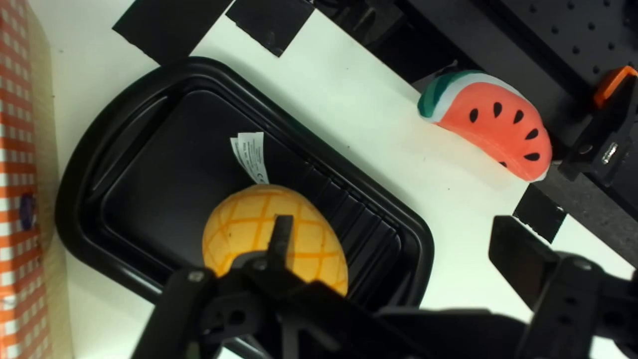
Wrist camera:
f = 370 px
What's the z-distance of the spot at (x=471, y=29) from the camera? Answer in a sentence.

That's 0.288 metres.

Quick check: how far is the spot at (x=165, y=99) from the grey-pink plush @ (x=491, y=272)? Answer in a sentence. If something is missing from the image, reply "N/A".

N/A

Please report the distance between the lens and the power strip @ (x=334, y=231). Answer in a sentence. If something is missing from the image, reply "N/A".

N/A

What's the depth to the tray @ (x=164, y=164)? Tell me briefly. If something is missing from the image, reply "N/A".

Estimated at 0.261 metres.

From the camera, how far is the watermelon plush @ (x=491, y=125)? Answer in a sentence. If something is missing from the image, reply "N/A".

It's about 0.267 metres away.

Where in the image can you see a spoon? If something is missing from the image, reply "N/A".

N/A

